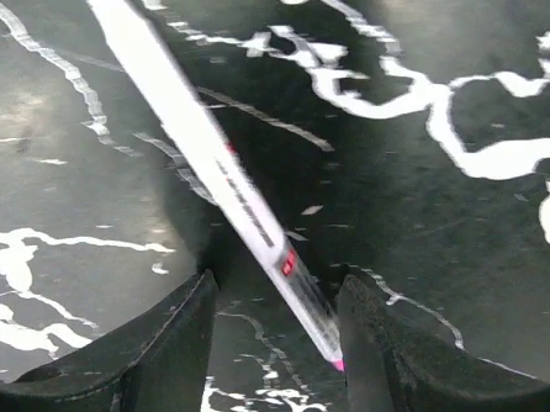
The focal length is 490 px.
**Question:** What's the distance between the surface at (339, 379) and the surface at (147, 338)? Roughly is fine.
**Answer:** 11 centimetres

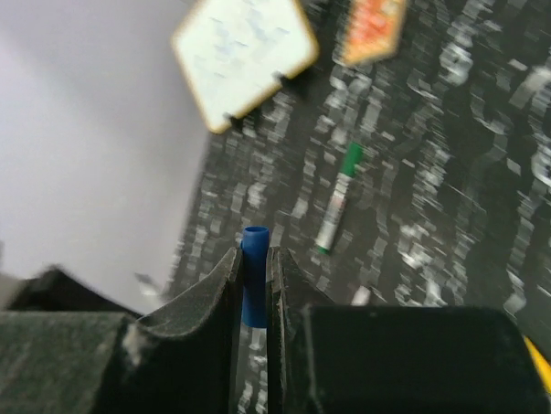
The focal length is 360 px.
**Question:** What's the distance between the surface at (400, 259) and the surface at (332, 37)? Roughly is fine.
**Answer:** 36 centimetres

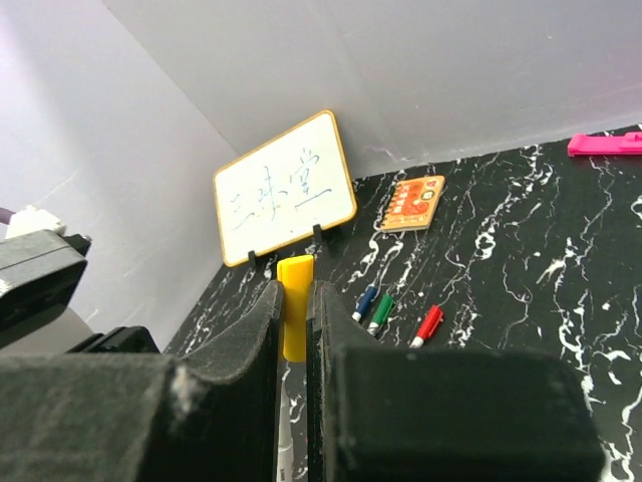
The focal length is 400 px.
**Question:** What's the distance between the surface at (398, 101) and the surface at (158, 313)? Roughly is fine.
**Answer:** 60 centimetres

